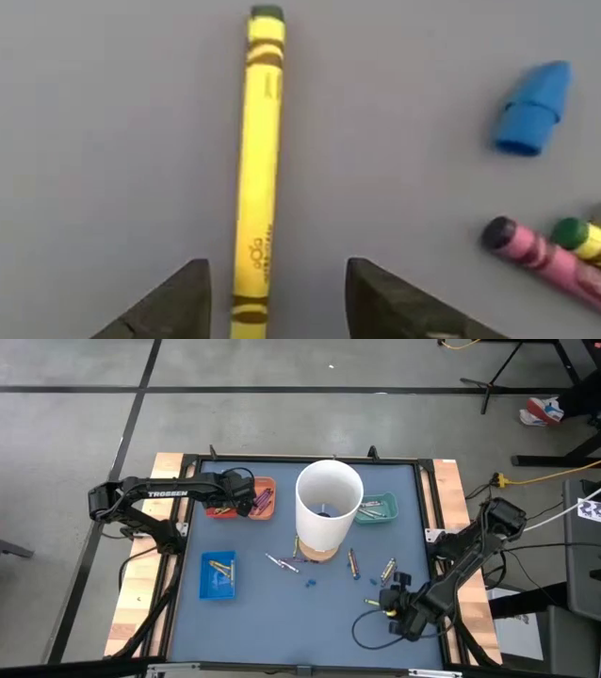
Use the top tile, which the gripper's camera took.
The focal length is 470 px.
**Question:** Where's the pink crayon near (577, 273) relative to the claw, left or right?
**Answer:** right

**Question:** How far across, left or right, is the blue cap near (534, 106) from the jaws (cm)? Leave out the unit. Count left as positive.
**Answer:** -6.0

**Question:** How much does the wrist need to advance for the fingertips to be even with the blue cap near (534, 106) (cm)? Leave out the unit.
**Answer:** 1.5

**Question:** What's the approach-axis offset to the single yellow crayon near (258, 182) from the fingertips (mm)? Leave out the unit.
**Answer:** 8

